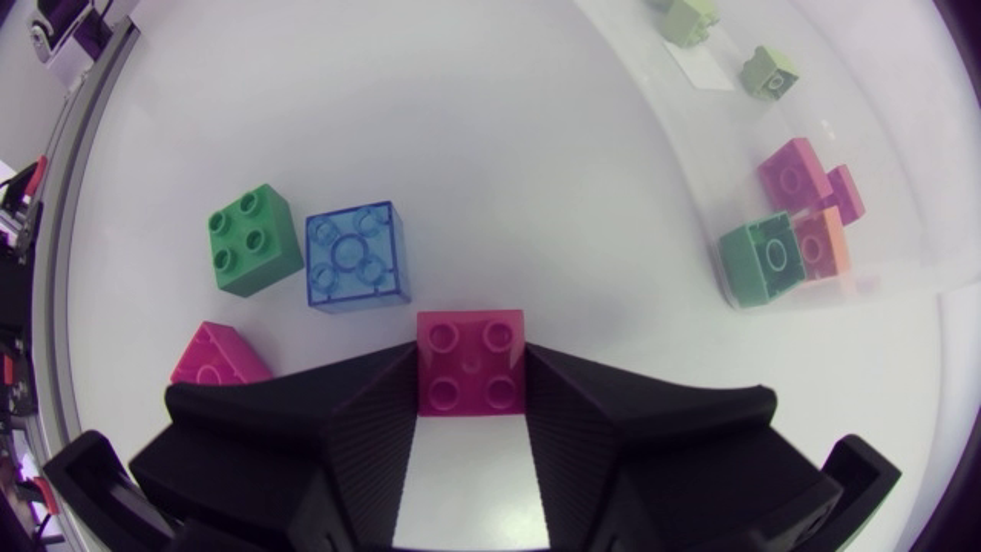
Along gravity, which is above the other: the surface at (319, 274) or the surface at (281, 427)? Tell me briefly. It's the surface at (281, 427).
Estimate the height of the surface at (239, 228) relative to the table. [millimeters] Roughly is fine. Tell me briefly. Its height is 18 mm.
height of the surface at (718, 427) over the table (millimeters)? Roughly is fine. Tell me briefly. Its height is 81 mm.
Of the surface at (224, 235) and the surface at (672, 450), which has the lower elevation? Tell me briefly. It's the surface at (224, 235).
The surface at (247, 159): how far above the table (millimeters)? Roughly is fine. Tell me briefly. It's 0 mm up.
